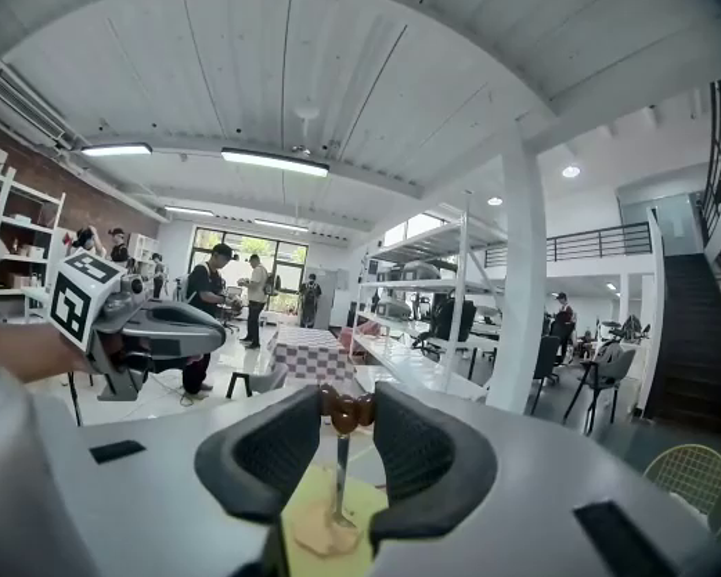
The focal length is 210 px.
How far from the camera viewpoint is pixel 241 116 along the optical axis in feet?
5.192

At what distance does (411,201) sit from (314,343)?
2544 mm

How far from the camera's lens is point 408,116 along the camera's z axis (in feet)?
5.039

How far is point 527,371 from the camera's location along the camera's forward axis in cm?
123.8

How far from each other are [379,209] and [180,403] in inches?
158.04

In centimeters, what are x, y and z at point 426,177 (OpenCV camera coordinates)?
(88.1, -144.2, 248.2)

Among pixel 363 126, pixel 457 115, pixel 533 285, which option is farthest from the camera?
pixel 363 126

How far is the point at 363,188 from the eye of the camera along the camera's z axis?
3.036 metres

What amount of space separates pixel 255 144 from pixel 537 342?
341.2cm

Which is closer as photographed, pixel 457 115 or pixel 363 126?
pixel 457 115

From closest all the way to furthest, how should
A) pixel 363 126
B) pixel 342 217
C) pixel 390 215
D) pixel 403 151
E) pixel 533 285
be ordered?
pixel 533 285, pixel 363 126, pixel 403 151, pixel 390 215, pixel 342 217

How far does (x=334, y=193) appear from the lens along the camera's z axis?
3287 millimetres

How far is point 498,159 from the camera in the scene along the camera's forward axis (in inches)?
61.06

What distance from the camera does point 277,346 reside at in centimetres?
165.1

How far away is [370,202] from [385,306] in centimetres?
202.2

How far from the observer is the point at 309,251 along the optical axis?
500.9cm

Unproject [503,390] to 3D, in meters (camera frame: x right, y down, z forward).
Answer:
(1.024, 0.739, 1.271)

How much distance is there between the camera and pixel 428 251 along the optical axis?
2.282m

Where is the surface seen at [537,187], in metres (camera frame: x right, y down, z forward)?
(1.411, -0.780, 1.276)

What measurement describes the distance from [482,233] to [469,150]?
104.6cm

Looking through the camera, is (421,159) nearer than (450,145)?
No

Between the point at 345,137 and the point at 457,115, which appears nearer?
the point at 457,115

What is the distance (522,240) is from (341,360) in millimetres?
1735
